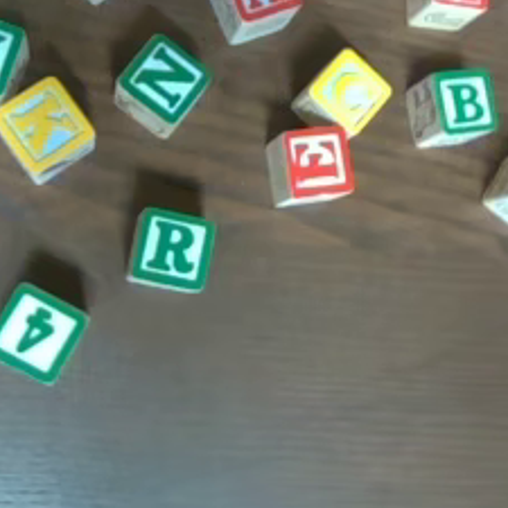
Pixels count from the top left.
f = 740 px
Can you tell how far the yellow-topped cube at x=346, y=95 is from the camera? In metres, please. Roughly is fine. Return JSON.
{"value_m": 0.33}

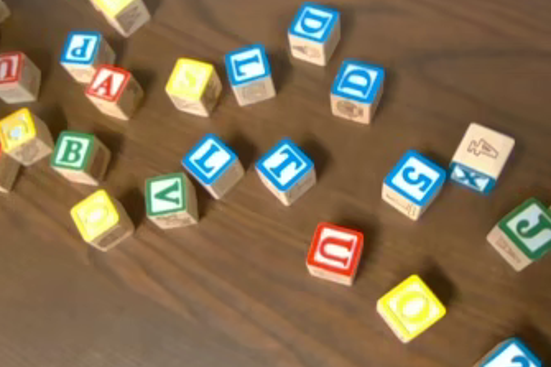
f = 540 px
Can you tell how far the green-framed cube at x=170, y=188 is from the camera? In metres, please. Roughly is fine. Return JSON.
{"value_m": 0.38}

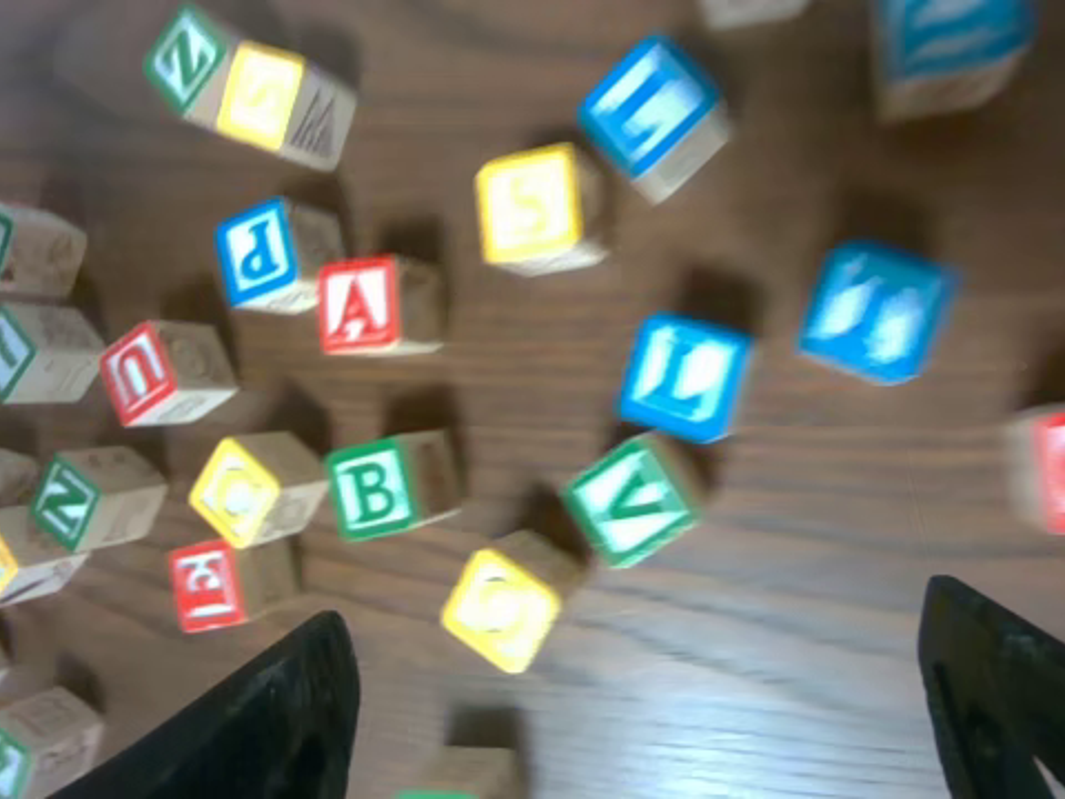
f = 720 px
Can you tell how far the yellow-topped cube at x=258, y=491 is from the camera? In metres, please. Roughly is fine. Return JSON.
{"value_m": 0.25}

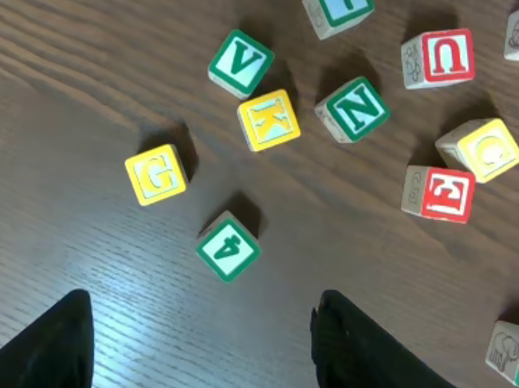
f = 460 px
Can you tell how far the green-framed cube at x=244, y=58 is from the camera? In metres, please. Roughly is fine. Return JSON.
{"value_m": 0.27}

